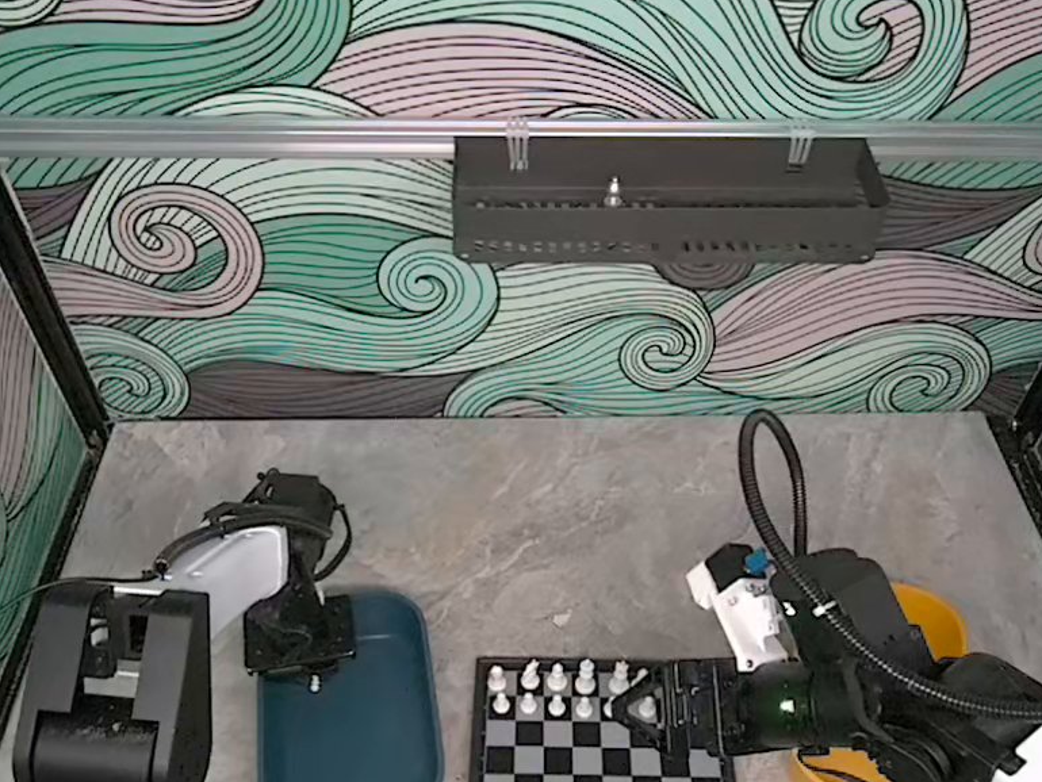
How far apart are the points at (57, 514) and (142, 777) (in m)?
0.766
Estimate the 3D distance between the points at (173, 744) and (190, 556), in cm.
14.9
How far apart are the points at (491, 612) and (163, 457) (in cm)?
47.0
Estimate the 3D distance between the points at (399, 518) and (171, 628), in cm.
60.9
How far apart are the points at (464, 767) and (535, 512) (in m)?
0.339
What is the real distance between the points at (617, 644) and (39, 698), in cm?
61.6
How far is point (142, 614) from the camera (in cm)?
58.6
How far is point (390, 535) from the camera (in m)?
1.145
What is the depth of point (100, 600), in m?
0.583
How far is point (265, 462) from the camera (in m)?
1.210
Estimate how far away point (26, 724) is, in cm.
54.8
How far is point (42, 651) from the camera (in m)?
0.557
